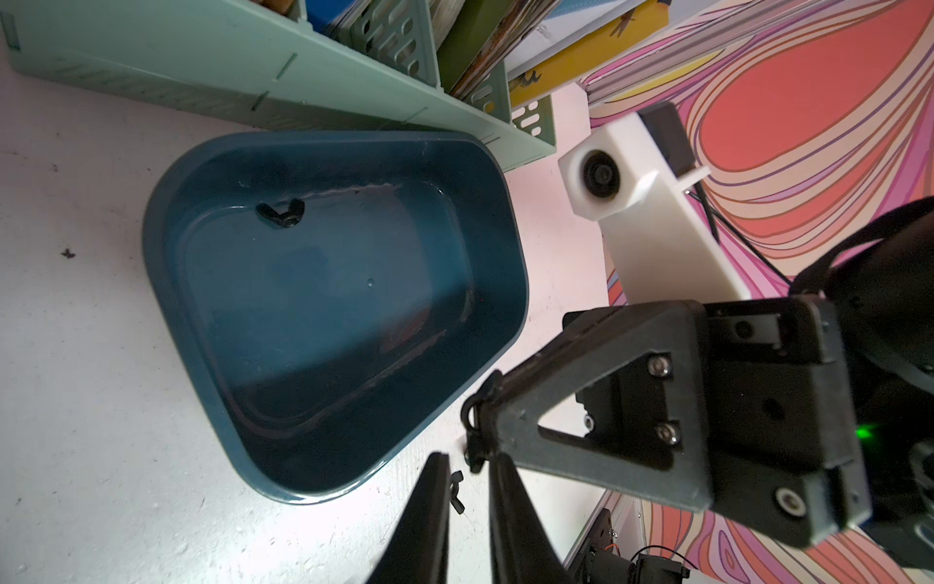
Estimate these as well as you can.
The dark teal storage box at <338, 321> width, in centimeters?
16.1 cm

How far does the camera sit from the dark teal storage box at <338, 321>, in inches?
8.9 in

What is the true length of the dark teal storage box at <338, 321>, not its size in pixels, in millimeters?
238 mm

